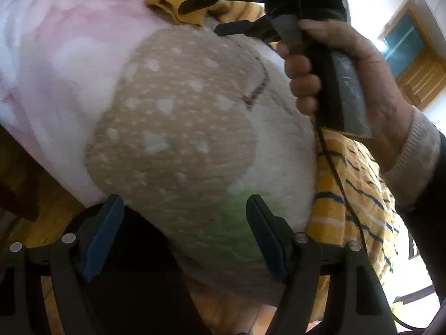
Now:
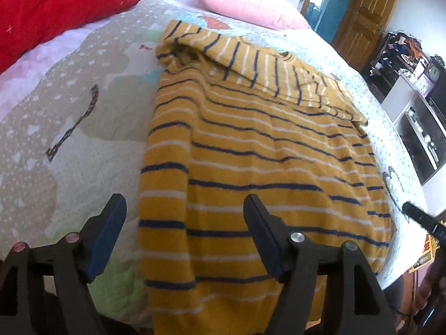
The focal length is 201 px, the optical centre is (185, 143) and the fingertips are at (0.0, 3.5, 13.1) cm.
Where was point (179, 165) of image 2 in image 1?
[344, 160]
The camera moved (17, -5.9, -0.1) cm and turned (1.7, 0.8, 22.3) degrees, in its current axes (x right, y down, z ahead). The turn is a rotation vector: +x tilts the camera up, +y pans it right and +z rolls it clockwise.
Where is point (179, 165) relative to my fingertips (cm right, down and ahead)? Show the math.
Same point in image 1: (344, 160)
Lens distortion: too large to triangulate
Estimated depth ≈ 15.8 cm
Right of the camera = (x − centre x) × depth / focal length = (179 − 185) × 15.8 / 201 = -0.5 cm
Down from the camera = (y − centre y) × depth / focal length = (165 − 143) × 15.8 / 201 = 1.7 cm
From the fingertips = (right, down, depth) − fingertips = (-0.5, 1.7, 15.8) − (0.0, 3.5, 13.1) = (-0.5, -1.8, 2.7) cm
Between the fingers? no
